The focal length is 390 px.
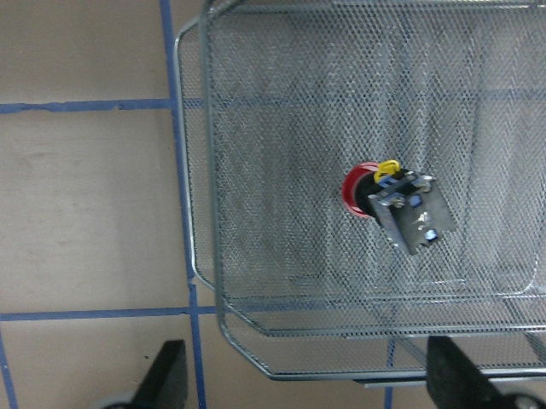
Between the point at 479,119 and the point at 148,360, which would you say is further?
the point at 148,360

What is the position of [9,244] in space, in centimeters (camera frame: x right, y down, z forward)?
(-30.2, 4.7, 44.1)

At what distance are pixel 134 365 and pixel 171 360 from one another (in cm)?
41.3

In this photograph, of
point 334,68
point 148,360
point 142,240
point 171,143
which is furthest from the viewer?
point 148,360

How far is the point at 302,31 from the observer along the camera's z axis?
1.234 ft

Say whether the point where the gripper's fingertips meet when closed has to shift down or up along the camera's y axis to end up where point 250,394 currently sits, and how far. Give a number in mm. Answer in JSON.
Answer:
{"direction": "down", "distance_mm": 184}

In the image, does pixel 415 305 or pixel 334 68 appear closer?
pixel 334 68

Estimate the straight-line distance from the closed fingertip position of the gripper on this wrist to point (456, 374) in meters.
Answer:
0.059

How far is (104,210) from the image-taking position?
433 millimetres

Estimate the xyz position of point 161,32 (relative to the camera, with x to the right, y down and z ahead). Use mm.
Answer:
(-115, -167, 388)

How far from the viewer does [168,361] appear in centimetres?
12.7

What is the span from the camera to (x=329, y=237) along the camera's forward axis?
1.379ft

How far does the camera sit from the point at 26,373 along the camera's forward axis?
485 mm

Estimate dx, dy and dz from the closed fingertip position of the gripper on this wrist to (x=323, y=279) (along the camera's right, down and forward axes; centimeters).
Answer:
(4.0, 2.5, 27.5)

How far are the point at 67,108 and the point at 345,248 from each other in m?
0.325

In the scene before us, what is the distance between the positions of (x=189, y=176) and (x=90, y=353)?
0.256 meters

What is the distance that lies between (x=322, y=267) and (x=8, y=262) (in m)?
0.357

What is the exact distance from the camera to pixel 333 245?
0.423 metres

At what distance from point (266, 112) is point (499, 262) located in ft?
1.016

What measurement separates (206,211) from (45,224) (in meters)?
0.179

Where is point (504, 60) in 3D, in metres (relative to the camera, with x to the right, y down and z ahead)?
(0.228, -0.143, 0.394)

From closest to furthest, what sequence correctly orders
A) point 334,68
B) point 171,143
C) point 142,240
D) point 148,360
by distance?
1. point 334,68
2. point 171,143
3. point 142,240
4. point 148,360

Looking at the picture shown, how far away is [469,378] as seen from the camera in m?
0.115

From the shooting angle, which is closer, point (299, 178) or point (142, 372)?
point (299, 178)

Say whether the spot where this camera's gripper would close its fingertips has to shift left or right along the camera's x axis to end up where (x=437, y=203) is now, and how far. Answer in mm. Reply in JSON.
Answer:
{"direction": "right", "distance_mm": 77}

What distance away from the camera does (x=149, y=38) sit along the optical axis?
389mm

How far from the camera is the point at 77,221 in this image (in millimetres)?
436
